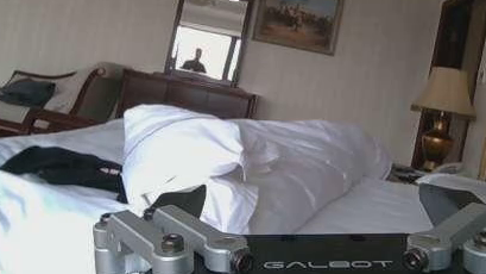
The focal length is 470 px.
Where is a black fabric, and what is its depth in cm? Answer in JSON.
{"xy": [29, 92], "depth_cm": 394.0}
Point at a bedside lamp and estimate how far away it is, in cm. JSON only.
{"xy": [446, 92], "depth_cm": 310.6}
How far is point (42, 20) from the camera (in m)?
4.510
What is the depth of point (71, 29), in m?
4.510
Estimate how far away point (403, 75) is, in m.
4.504
